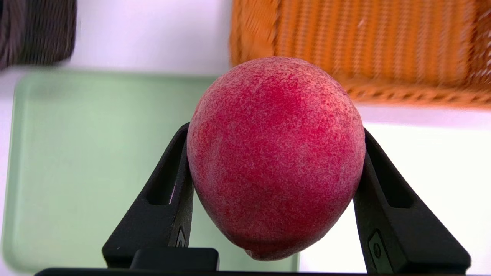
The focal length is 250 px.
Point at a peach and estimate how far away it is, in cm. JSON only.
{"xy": [275, 157], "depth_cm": 7.5}
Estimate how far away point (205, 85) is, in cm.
31.4
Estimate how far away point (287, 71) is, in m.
0.085
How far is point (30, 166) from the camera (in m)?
0.334
